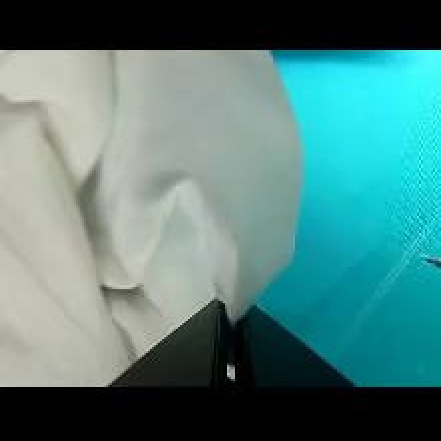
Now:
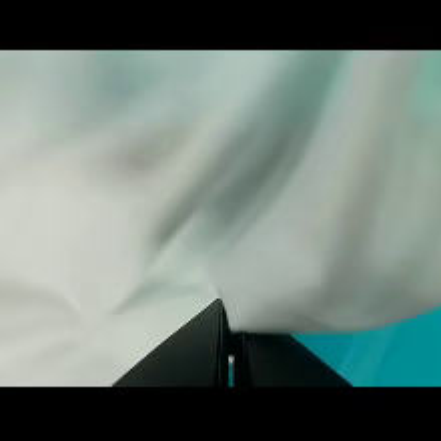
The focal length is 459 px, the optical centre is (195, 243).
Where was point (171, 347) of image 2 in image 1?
on the gripper
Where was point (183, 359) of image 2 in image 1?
on the gripper
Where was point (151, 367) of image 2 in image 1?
on the gripper
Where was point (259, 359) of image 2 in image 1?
on the gripper
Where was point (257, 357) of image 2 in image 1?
on the gripper
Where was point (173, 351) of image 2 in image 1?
on the gripper
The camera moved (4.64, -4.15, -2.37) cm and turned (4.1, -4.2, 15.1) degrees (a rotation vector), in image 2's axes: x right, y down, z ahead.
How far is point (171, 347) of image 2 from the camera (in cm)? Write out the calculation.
Same point in image 1: it moves with the camera, so can't triangulate
Estimated depth ≈ 12.2 cm
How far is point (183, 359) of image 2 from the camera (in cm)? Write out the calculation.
Same point in image 1: it moves with the camera, so can't triangulate
Estimated depth ≈ 11.4 cm
